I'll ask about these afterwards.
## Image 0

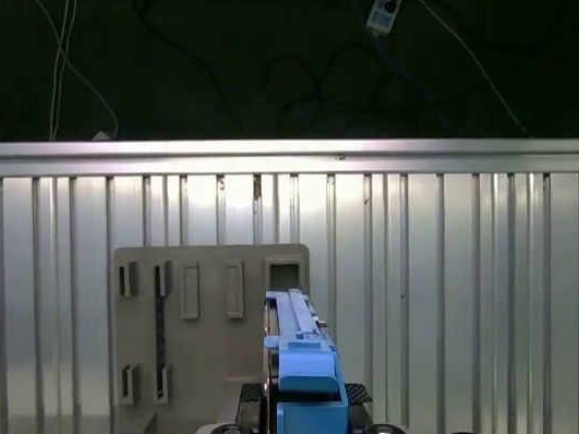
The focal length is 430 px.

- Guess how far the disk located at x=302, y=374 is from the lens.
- 12.9 centimetres
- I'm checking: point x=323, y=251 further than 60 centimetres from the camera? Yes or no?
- No
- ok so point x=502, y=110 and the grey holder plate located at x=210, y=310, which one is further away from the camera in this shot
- Point x=502, y=110
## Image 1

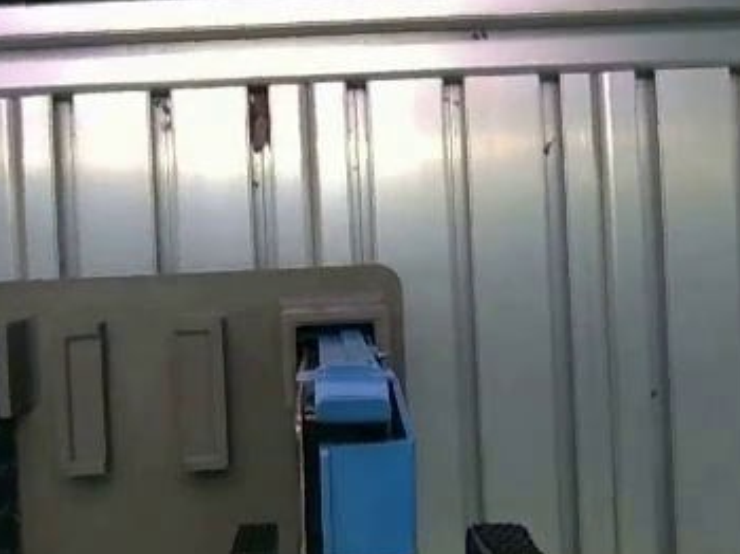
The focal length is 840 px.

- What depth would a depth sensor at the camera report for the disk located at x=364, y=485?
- 18.4 centimetres
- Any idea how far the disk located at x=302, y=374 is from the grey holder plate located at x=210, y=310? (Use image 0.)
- 33.8 centimetres
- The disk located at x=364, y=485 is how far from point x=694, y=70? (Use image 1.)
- 25.1 centimetres
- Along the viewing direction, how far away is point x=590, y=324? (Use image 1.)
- 35.2 centimetres
